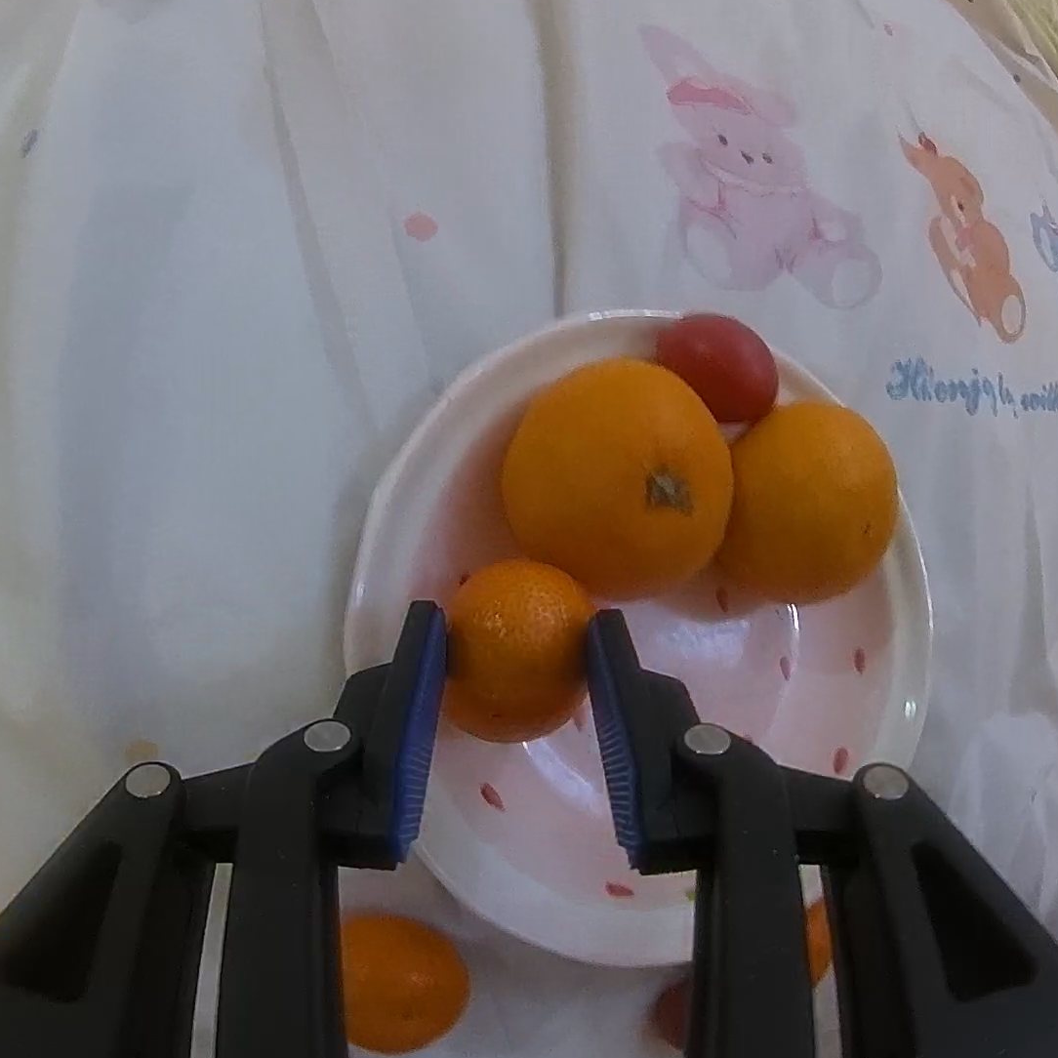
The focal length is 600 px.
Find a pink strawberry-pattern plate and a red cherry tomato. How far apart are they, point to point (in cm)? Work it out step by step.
Pink strawberry-pattern plate: at (891, 687), depth ≈ 17.5 cm
Red cherry tomato: at (720, 352), depth ≈ 16.1 cm
Gap across the image ≈ 13.5 cm
Depth gap = 17.5 - 16.1 = 1.4 cm
Straight-line distance = √(gap across the image² + depth gap²) = √(13.5² + 1.4²) = 13.6 cm
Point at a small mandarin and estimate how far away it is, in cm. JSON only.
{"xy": [517, 648], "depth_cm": 11.8}
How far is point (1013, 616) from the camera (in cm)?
21.0
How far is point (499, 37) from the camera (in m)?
0.203
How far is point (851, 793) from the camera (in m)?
0.065
